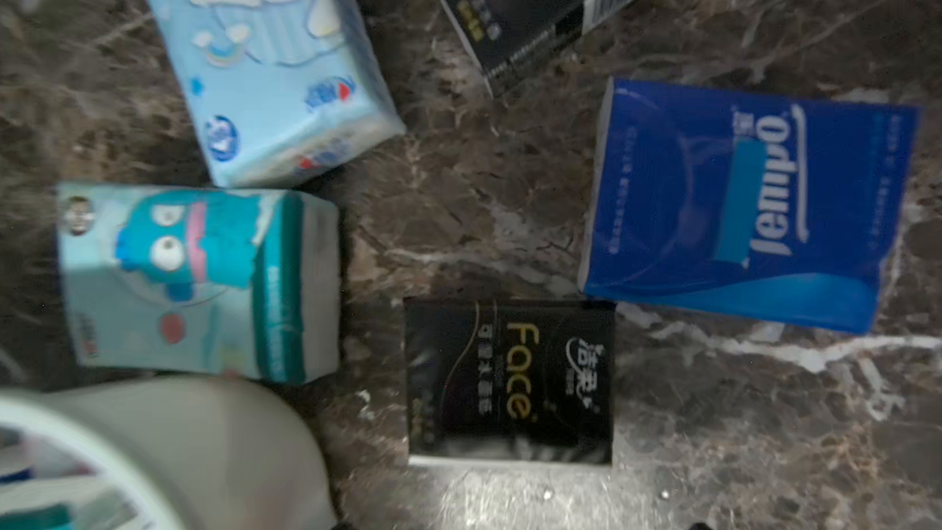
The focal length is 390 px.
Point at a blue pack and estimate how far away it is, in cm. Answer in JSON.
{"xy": [745, 205], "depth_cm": 9.7}
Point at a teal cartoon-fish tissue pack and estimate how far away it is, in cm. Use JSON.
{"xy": [203, 280], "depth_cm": 11.2}
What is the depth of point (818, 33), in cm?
11.7
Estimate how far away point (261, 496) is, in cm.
10.9
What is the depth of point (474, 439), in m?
0.118
